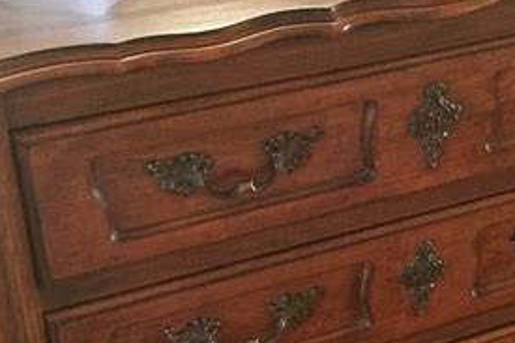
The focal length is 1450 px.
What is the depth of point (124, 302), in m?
1.788
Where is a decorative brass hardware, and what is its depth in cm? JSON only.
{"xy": [203, 167], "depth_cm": 174.2}
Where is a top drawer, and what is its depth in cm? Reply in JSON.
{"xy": [371, 143], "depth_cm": 182.6}
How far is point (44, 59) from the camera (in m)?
1.586
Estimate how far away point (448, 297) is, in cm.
203.3
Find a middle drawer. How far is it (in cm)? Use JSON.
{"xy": [375, 291], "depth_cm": 195.7}
